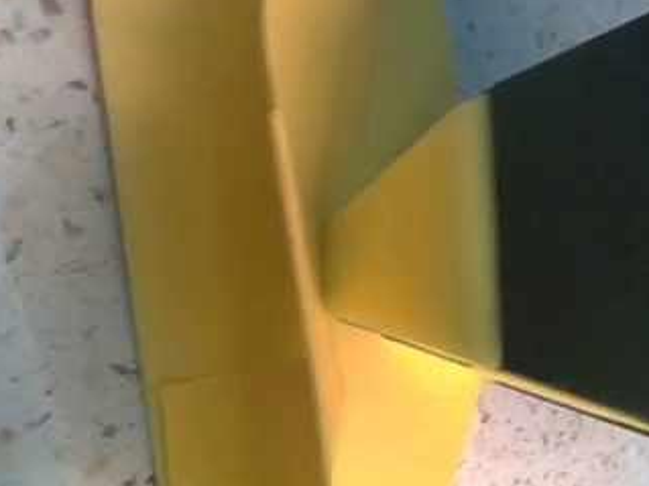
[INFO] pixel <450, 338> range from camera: 4.0 in
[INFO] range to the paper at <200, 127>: 5.4 in
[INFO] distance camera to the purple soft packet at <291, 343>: No purple soft packet in this image
